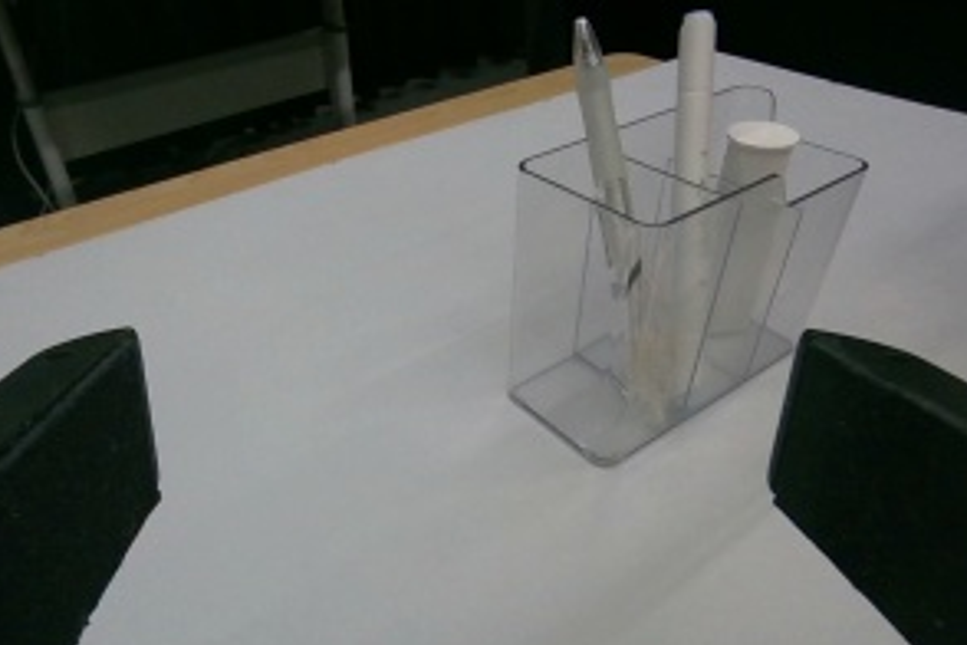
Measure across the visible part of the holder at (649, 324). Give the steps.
Real span ≈ 14.7 cm
Edges: (512, 349), (826, 149)
Span in pixels = √((826 - 512)² + (349 - 149)²) = 372 px
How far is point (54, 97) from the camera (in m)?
1.622
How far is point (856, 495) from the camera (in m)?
0.084
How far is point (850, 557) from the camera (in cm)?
8.6
